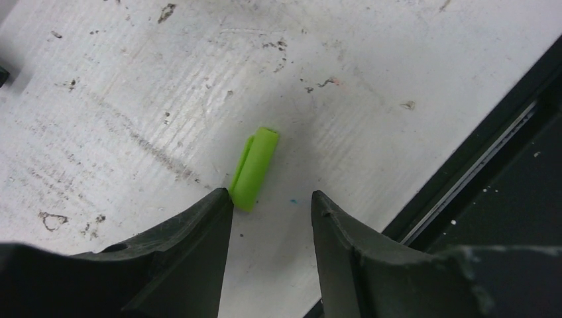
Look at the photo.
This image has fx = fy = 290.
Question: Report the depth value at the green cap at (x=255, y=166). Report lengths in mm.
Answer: approx. 143 mm

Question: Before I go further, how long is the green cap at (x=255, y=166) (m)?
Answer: approx. 0.044 m

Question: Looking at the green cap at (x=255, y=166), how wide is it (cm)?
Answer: approx. 1.5 cm

